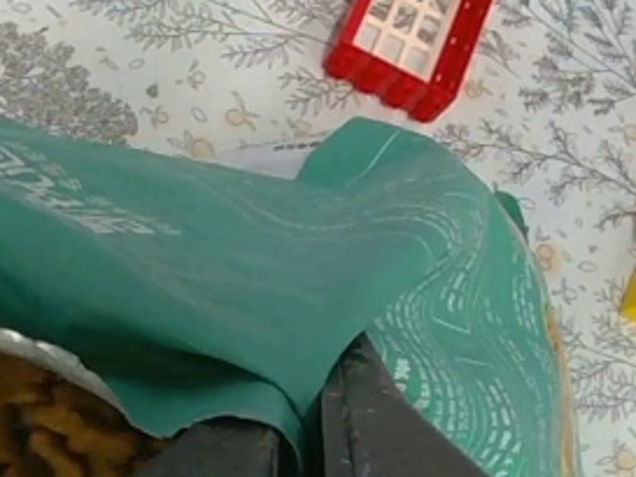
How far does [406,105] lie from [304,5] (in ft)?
0.245

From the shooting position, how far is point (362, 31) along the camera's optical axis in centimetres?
52.1

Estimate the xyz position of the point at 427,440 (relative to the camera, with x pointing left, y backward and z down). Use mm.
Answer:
(-10, -96, 19)

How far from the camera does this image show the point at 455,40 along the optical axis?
1.738 ft

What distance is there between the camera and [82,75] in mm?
475

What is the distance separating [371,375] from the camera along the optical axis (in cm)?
11.8

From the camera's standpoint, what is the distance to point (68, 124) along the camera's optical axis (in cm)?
46.6

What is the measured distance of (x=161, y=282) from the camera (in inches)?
4.88

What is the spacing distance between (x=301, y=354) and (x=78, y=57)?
0.386 metres

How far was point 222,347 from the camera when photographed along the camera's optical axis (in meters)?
0.116

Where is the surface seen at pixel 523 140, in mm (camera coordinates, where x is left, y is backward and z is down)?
(-108, -532, -52)

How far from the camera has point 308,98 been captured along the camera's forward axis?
0.504 m

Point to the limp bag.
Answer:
[94, 238]

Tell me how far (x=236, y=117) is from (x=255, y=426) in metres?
0.399
